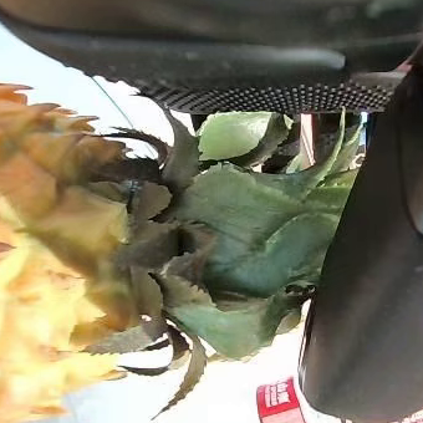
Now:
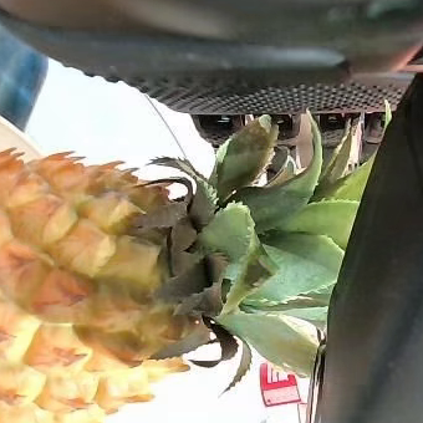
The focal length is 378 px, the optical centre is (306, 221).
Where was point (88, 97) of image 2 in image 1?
[31, 78]
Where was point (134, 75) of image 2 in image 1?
on the gripper
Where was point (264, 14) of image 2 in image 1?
on the gripper
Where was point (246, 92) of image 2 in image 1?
on the gripper
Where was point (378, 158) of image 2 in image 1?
on the gripper
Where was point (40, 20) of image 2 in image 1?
on the gripper
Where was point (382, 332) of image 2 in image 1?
on the gripper
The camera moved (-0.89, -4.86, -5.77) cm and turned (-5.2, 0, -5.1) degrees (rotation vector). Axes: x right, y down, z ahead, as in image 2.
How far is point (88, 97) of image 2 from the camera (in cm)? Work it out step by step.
In image 1: (31, 78)
Lens distortion: small
Corrected for the turn = (31, 78) rotated by (5.2, 0, 5.1) degrees = (35, 12)
Disparity in y = 12 - 97 = -85 px
Pixels from centre = 12 - 221 = -209 px
Depth = (focal length * move down - pixels from centre * move ahead) / disparity = (378 * (-4.86) - (-209) * (-5.77)) / (-85) = (-1837.08 - 1205.93) / (-85) = -3043.01 / (-85) = 35.8 cm
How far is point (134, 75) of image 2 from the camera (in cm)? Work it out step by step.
In image 1: it moves with the camera, so can't triangulate
Depth by eye: about 6.4 cm
